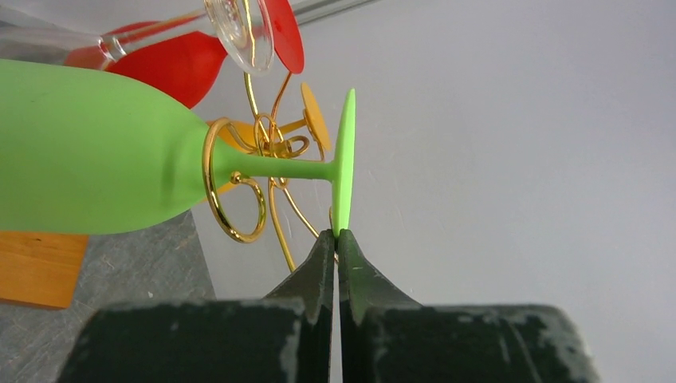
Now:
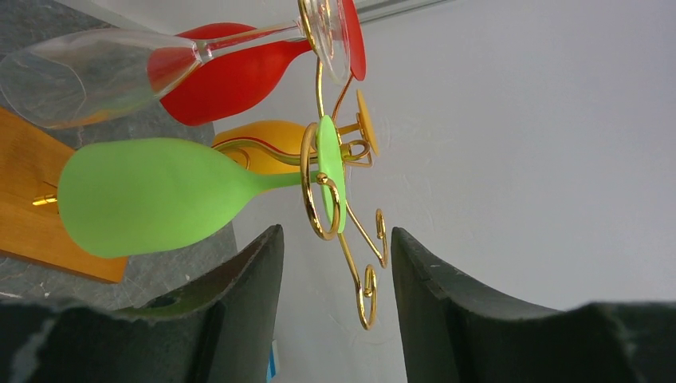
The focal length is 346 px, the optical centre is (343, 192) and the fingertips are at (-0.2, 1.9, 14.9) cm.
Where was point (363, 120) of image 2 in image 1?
[309, 115]
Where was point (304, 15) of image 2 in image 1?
[205, 0]
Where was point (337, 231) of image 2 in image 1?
[262, 232]
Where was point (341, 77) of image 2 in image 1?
[260, 68]
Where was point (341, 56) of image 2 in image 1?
[264, 47]
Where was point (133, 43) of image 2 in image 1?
[34, 42]
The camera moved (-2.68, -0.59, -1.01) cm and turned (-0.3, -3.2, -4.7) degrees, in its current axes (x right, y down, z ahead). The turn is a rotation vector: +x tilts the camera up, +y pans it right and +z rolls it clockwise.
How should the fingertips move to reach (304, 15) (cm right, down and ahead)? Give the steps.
Same point in image 1: (205, 0)
Lens distortion: small
With the camera's turn undone = (205, 0) rotated by (0.3, 3.2, 4.7) degrees = (242, -8)
Disparity in x = 242 - 304 = -62 px
Pixels from centre = 242 - 343 = -101 px
Depth = (focal length * move right - pixels from centre * move ahead) / disparity = (346 * (-2.68) - (-101) * (-1.01)) / (-62) = (-927.28 - 102.01) / (-62) = -1029.29 / (-62) = 16.6 cm
Right of the camera = (x - centre x) * depth / focal length = (304 - 343) * 16.6 / 346 = -1.9 cm
Down from the camera = (y - centre y) * depth / focal length = (15 - 192) * 16.6 / 346 = -8.5 cm
From the fingertips = (right, down, depth) - fingertips = (-1.9, -8.5, 16.6) - (-0.2, 1.9, 14.9) = (-1.7, -10.4, 1.7) cm
Between the fingers? no
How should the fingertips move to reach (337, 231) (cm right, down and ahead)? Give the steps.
Same point in image 1: (262, 232)
Lens distortion: small
With the camera's turn undone = (262, 232) rotated by (0.3, 3.2, 4.7) degrees = (279, 224)
Disparity in x = 279 - 337 = -58 px
Pixels from centre = 279 - 343 = -64 px
Depth = (focal length * move right - pixels from centre * move ahead) / disparity = (346 * (-2.68) - (-64) * (-1.01)) / (-58) = (-927.28 - 64.64) / (-58) = -991.92 / (-58) = 17.1 cm
Right of the camera = (x - centre x) * depth / focal length = (337 - 343) * 17.1 / 346 = -0.3 cm
Down from the camera = (y - centre y) * depth / focal length = (231 - 192) * 17.1 / 346 = 1.9 cm
From the fingertips = (right, down, depth) - fingertips = (-0.3, 1.9, 17.1) - (-0.2, 1.9, 14.9) = (-0.1, 0.0, 2.2) cm
Between the fingers? maybe
